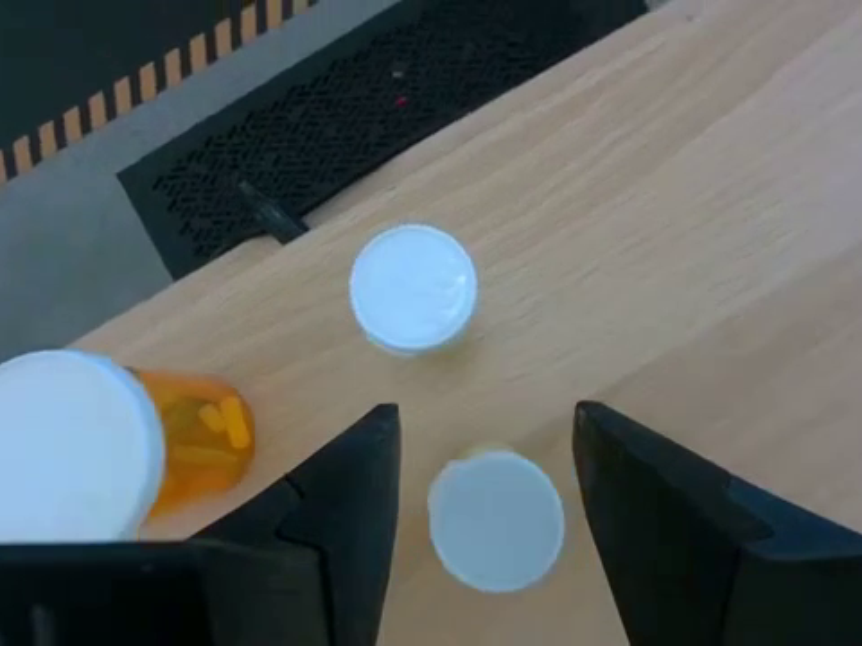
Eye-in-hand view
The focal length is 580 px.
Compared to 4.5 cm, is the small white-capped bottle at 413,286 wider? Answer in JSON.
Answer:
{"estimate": false}
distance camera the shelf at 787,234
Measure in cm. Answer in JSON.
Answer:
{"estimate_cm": 17.5}
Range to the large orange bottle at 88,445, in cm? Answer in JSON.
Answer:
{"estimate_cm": 11.6}
